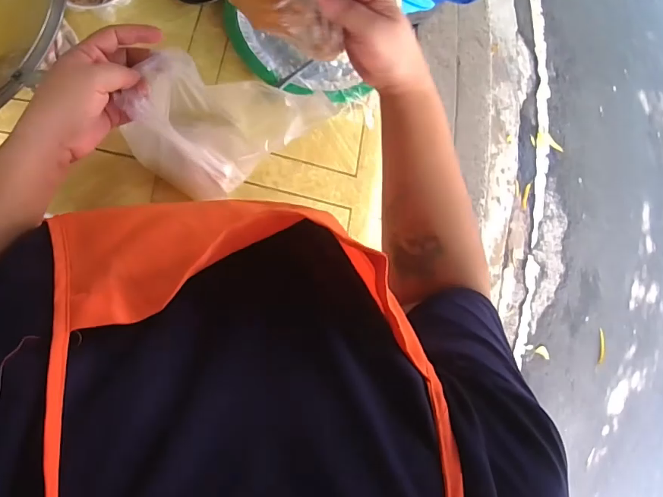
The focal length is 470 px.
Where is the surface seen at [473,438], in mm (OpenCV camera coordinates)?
(76, 94, 218)

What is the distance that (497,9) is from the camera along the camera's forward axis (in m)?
1.89

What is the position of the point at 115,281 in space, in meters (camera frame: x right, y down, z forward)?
(-0.116, 0.018, 0.233)

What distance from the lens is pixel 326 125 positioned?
0.62m

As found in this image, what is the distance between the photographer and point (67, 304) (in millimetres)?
216

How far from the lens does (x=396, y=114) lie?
0.38m

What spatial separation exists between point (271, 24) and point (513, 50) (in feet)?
6.35

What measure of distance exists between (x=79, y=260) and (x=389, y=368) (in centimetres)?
18.4

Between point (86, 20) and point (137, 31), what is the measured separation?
26.8 cm

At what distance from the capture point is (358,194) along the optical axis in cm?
63.5

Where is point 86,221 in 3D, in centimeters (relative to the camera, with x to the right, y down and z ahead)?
(-15.6, -1.8, 27.1)

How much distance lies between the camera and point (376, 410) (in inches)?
8.71

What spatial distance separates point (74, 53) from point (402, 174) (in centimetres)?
28.0

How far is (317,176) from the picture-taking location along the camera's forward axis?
24.38 inches

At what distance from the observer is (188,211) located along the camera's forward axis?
0.29 metres

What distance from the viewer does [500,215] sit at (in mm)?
1854
